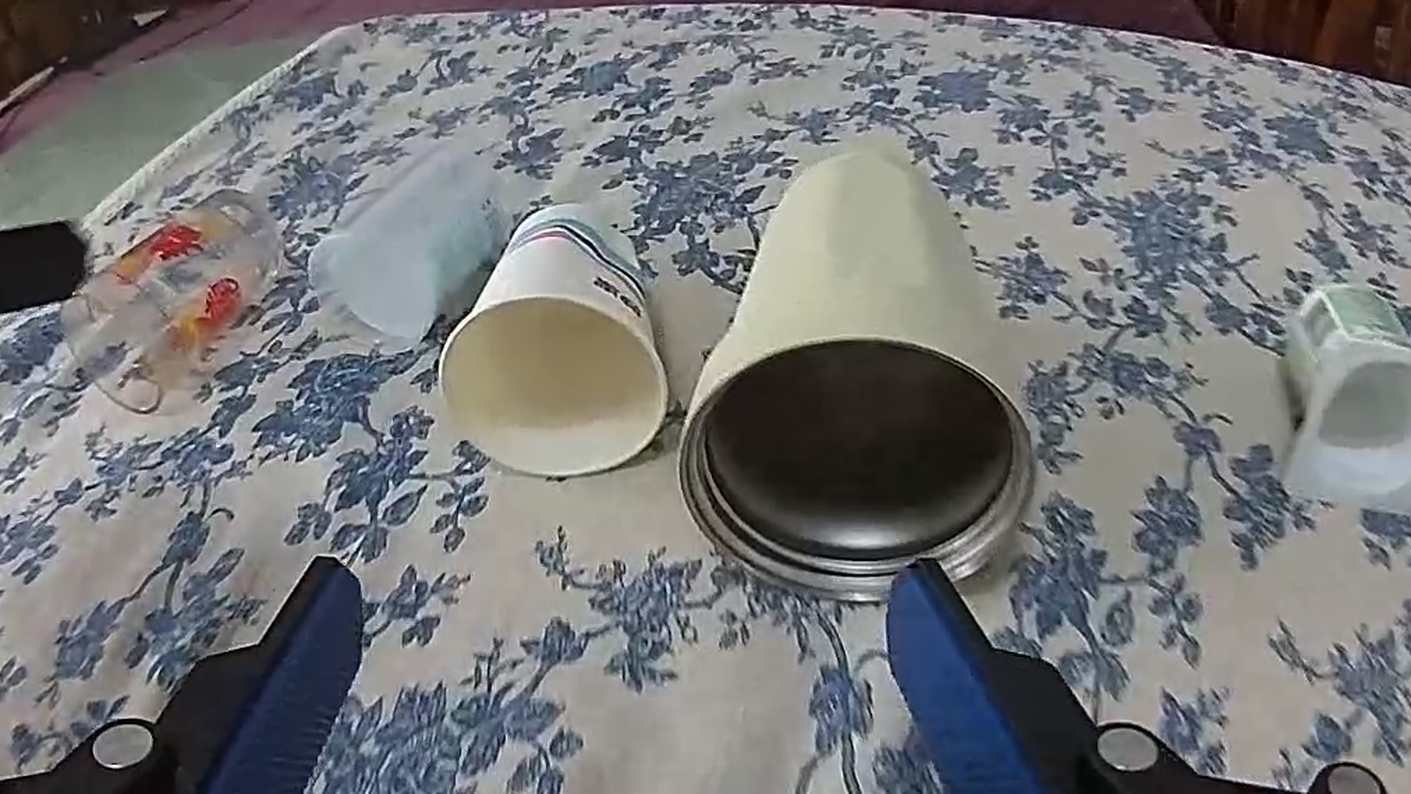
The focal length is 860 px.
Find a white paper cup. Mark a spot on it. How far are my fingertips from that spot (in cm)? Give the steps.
Where the fingertips would meet: pixel (631, 590), depth: about 12.9 cm
White paper cup: pixel (556, 379), depth: about 27.4 cm
Forward = object depth - fingertip depth = 27.4 - 12.9 = 14.5 cm
Right of the fingertips: about -2.3 cm
Down from the fingertips: about -2.8 cm
Distance = sqrt(forward^2 + right^2 + down^2) = sqrt(14.5^2 + (-2.3)^2 + (-2.8)^2) = 14.9 cm
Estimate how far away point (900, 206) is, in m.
0.248
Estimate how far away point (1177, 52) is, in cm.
49.4
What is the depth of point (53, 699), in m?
0.233
